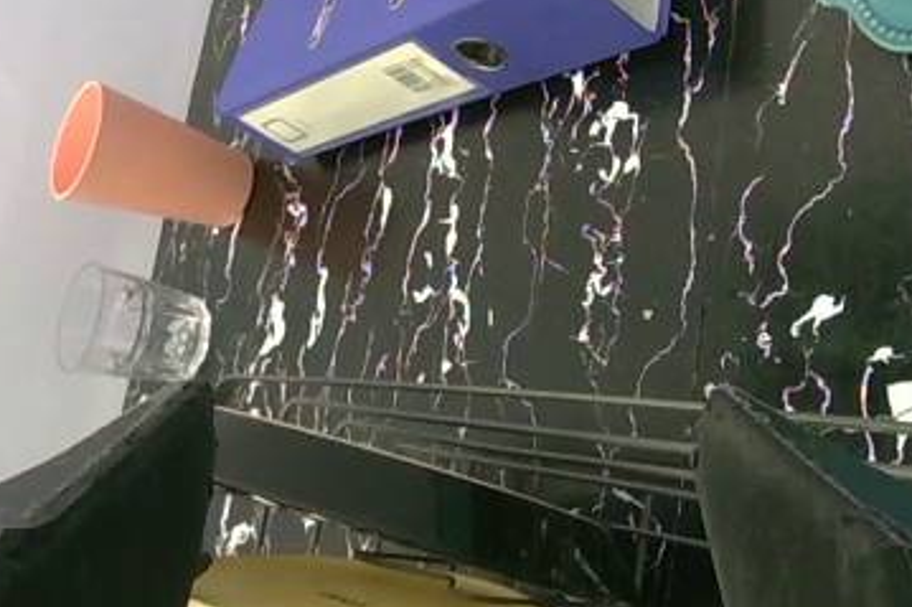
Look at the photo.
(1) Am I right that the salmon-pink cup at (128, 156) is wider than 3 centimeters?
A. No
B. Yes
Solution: B.
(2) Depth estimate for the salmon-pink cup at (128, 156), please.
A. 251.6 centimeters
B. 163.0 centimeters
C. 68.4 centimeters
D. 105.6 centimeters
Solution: C.
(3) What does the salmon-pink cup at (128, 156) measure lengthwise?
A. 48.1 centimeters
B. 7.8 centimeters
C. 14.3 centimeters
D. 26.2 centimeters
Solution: C.
